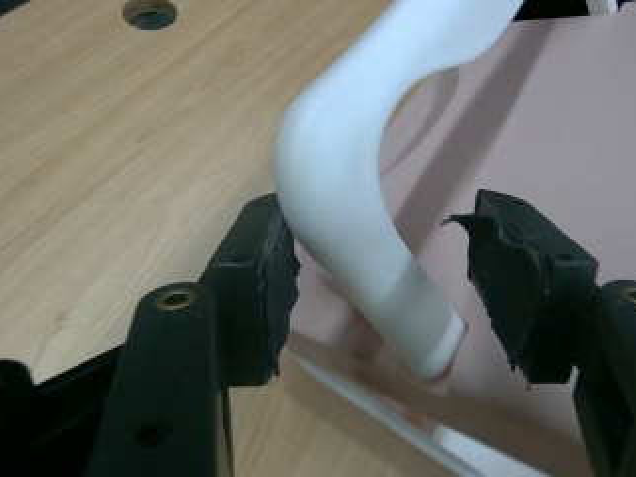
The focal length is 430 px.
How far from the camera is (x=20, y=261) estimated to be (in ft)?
1.027

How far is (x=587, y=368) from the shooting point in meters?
0.072

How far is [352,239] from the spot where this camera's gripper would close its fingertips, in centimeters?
1.2

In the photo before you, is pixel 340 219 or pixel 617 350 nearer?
pixel 617 350

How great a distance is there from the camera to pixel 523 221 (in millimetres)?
87

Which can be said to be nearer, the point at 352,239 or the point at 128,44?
the point at 352,239

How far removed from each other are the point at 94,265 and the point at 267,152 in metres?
0.159

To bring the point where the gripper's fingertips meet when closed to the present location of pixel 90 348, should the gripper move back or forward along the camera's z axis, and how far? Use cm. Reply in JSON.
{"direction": "forward", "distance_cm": 18.4}

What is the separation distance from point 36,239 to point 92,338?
0.087 m

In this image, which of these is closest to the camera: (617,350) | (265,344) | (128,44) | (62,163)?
(617,350)

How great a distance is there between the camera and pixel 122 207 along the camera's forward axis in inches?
13.36

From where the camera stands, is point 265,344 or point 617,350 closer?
point 617,350

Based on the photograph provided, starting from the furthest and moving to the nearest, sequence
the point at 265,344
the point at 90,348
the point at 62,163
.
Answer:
the point at 62,163
the point at 90,348
the point at 265,344

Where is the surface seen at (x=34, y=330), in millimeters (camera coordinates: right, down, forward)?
(-181, 59, 292)

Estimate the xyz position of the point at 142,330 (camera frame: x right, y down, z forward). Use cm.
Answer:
(-2.7, 1.4, 7.0)

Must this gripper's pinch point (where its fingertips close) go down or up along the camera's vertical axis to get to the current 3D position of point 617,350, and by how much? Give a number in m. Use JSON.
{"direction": "down", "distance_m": 0.021}

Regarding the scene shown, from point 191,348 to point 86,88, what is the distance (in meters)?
0.396

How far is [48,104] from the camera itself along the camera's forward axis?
375 mm

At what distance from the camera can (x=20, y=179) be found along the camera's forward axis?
1.122ft

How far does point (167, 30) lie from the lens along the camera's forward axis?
43.0 centimetres

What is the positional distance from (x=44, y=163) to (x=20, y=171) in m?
0.016

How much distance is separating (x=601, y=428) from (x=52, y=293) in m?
0.328

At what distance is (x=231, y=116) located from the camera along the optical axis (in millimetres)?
392

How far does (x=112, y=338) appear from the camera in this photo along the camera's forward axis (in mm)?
295

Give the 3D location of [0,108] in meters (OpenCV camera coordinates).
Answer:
(-0.254, -0.105, 0.369)

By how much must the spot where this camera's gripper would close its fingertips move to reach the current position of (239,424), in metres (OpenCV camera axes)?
(-0.063, 0.122, 0.170)
